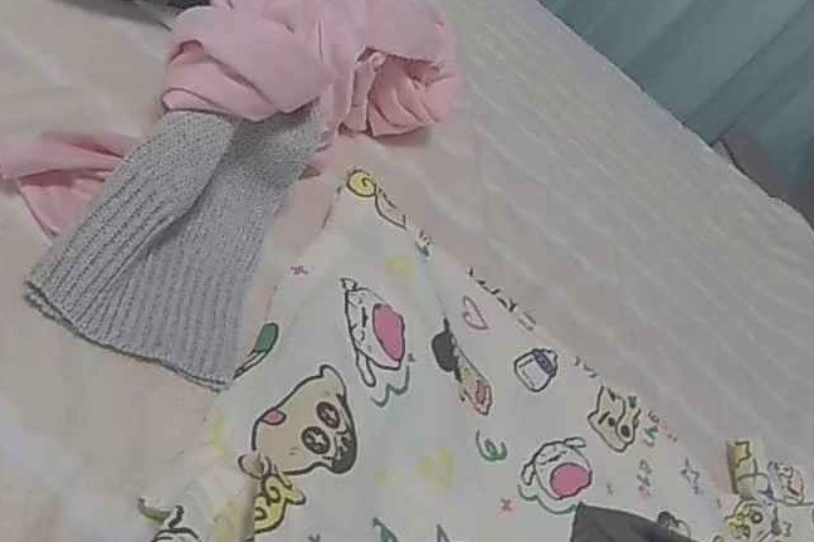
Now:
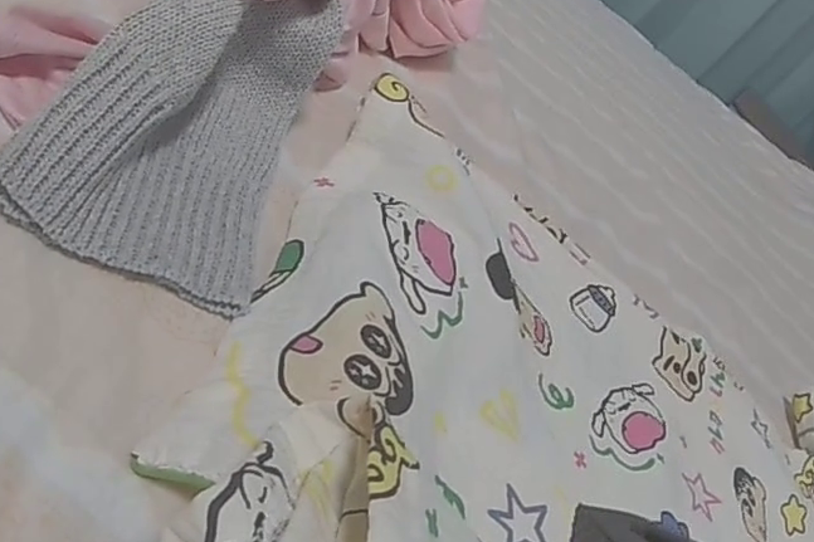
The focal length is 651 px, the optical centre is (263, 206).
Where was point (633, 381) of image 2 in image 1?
[566, 435]
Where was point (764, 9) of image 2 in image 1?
[752, 50]
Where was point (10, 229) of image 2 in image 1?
[47, 323]
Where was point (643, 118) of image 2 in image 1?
[616, 171]
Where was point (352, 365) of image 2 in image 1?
[308, 435]
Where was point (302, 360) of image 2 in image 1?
[270, 430]
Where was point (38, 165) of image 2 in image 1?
[69, 274]
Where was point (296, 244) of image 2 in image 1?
[272, 327]
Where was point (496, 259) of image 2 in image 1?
[442, 336]
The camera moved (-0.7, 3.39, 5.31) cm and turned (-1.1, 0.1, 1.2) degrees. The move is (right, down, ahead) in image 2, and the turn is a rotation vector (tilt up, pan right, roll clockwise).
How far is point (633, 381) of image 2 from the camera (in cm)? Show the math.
Match in image 1: (566, 435)
Lens distortion: too large to triangulate
Depth by eye ≈ 28.5 cm
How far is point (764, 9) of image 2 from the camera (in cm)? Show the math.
Match in image 1: (752, 50)
Lens distortion: too large to triangulate
Depth by eye ≈ 121.1 cm
